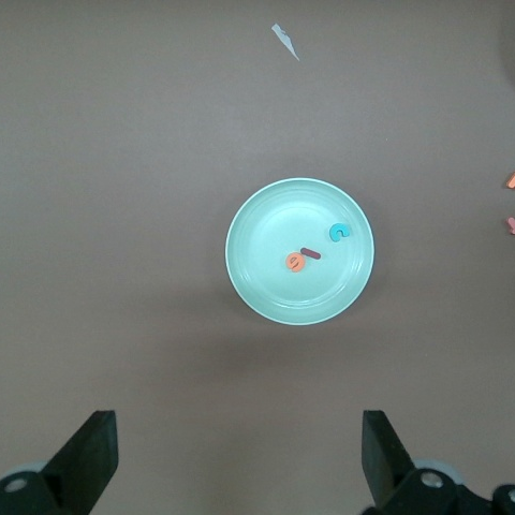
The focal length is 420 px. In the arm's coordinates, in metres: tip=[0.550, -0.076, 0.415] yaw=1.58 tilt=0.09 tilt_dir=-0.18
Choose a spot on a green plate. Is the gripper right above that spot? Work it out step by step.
Green plate: pixel (264, 214)
Spot straight below the gripper: (265, 253)
Error right in the picture ~ 0.000 m
Error up in the picture ~ 0.053 m
Picture right, in the arm's axes = (cos(yaw), sin(yaw)) = (cos(1.58), sin(1.58)) = (-0.009, 1.000)
Picture up, in the arm's axes = (-sin(yaw), cos(yaw)) = (-1.000, -0.009)
Move = error right * picture right + error up * picture up = 0.000 * (-0.009, 1.000) + 0.053 * (-1.000, -0.009) = (-0.053, 0.000) m
Goal = tip + move = (0.550, -0.076) + (-0.053, 0.000) = (0.497, -0.076) m
Length of the move = sqrt((-0.053)**2 + 0.000**2) = 0.053 m
Lined up (within 0.02 m)? 0.053 >= 0.02, so no
